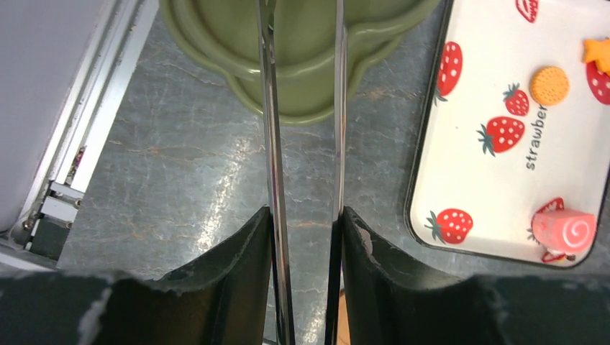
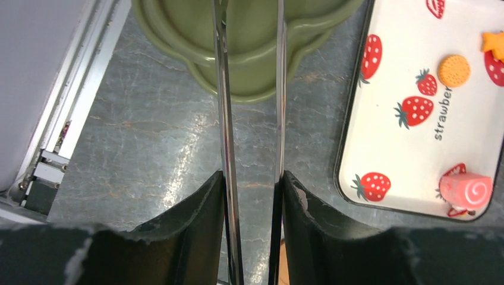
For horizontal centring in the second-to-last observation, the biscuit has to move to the left.
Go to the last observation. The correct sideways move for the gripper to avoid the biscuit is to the left.
